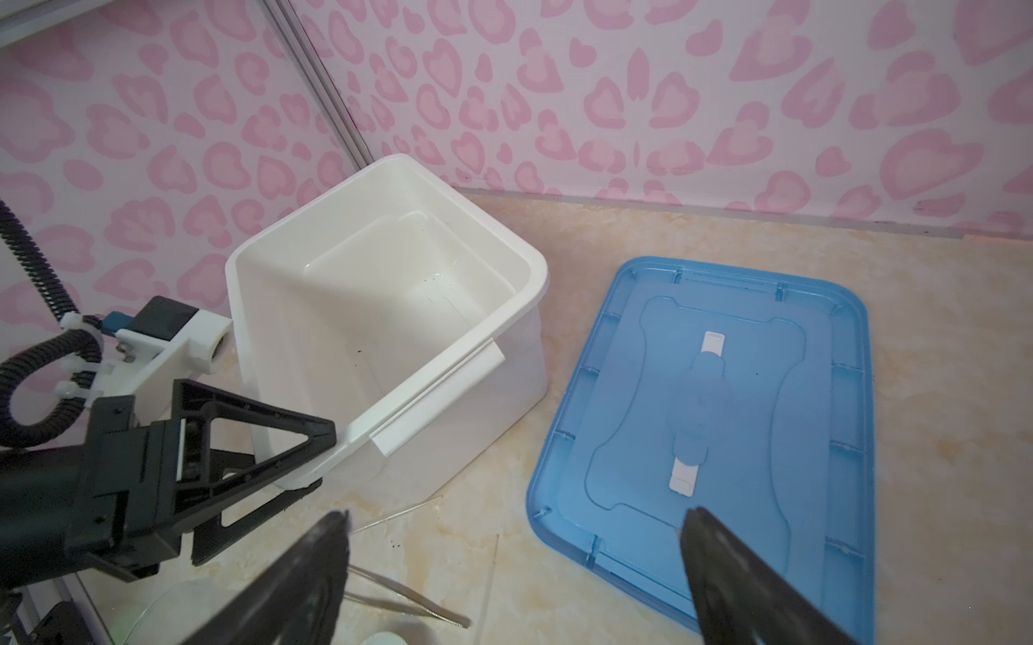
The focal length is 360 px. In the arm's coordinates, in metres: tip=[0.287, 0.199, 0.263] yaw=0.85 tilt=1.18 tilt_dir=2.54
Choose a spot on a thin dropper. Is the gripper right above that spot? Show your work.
Thin dropper: at (386, 518)
Going straight down, the gripper lands at: (596, 608)
Gap right in the image ≈ -0.199 m
Gap up in the image ≈ 0.072 m
Image right, in the arm's axes = (cos(yaw), sin(yaw)) = (cos(0.85), sin(0.85)) = (0.660, 0.751)
Image up, in the arm's axes = (-sin(yaw), cos(yaw)) = (-0.751, 0.660)
Move = gap right × image right + gap up × image up = -0.199 × (0.660, 0.751) + 0.072 × (-0.751, 0.660) = (-0.185, -0.102) m
Goal = tip + move = (0.287, 0.199) + (-0.185, -0.102) = (0.102, 0.097) m
Length of the move = √((-0.185)² + (-0.102)²) = 0.211 m
Lined up (within 0.02 m)? 0.211 ≥ 0.02, so no
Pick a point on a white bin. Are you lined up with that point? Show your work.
White bin: at (391, 335)
Going straight down, the gripper lands at: (596, 608)
Gap right in the image ≈ -0.230 m
Gap up in the image ≈ 0.283 m
Image right, in the arm's axes = (cos(yaw), sin(yaw)) = (cos(0.85), sin(0.85)) = (0.660, 0.751)
Image up, in the arm's axes = (-sin(yaw), cos(yaw)) = (-0.751, 0.660)
Move = gap right × image right + gap up × image up = -0.230 × (0.660, 0.751) + 0.283 × (-0.751, 0.660) = (-0.364, 0.014) m
Goal = tip + move = (0.287, 0.199) + (-0.364, 0.014) = (-0.077, 0.213) m
Length of the move = √((-0.364)² + 0.014²) = 0.364 m
Lined up (within 0.02 m)? 0.364 ≥ 0.02, so no
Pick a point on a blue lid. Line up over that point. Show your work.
Blue lid: at (727, 391)
Going straight down, the gripper lands at: (596, 608)
Gap right in the image ≈ 0.148 m
Gap up in the image ≈ 0.154 m
Image right, in the arm's axes = (cos(yaw), sin(yaw)) = (cos(0.85), sin(0.85)) = (0.660, 0.751)
Image up, in the arm's axes = (-sin(yaw), cos(yaw)) = (-0.751, 0.660)
Move = gap right × image right + gap up × image up = 0.148 × (0.660, 0.751) + 0.154 × (-0.751, 0.660) = (-0.018, 0.213) m
Goal = tip + move = (0.287, 0.199) + (-0.018, 0.213) = (0.269, 0.412) m
Length of the move = √((-0.018)² + 0.213²) = 0.214 m
Lined up to begin with (within 0.02 m)? 0.214 ≥ 0.02, so no
